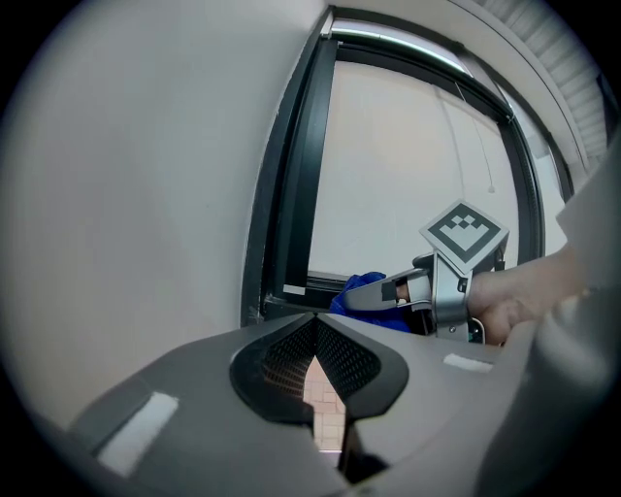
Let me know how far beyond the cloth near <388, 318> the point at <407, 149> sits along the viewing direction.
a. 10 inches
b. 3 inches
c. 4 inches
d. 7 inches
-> d
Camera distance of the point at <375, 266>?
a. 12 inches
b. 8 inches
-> a
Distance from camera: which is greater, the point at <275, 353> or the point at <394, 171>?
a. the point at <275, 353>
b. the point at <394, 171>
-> b
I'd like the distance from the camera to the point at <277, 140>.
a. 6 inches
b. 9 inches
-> b
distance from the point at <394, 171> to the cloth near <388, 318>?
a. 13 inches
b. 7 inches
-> a
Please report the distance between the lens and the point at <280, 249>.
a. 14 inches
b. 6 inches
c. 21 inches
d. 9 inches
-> d
